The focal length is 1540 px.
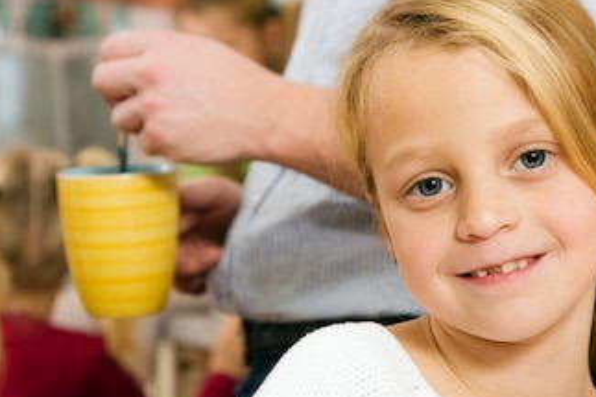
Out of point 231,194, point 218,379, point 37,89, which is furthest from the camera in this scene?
point 37,89

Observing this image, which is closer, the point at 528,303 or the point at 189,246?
the point at 528,303

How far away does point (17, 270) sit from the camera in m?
2.02

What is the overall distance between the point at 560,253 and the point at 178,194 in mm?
470

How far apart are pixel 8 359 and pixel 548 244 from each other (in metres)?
1.27

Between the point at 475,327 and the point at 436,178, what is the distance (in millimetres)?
78

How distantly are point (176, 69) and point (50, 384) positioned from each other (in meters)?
0.98

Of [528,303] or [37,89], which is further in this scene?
[37,89]

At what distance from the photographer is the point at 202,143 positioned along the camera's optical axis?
1020mm

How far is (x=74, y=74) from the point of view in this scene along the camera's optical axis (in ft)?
13.0

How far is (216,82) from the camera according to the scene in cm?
102

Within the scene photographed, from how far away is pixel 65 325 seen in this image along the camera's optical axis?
2.32m

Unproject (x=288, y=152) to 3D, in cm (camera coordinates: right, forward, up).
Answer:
(-1, 101, 3)

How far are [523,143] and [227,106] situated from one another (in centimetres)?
29

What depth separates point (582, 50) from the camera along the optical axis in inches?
31.8

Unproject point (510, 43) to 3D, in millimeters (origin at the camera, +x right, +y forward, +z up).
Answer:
(105, 772, 77)

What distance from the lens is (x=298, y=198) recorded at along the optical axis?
1118mm

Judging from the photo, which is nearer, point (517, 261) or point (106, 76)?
point (517, 261)

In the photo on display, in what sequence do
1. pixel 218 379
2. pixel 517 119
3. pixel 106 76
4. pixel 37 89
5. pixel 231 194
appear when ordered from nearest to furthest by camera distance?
pixel 517 119, pixel 106 76, pixel 231 194, pixel 218 379, pixel 37 89

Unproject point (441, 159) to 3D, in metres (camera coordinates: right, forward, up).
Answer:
(0.07, 0.77, 0.02)

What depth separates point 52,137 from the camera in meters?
3.96

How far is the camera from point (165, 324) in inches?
99.6

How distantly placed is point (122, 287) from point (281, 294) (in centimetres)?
12
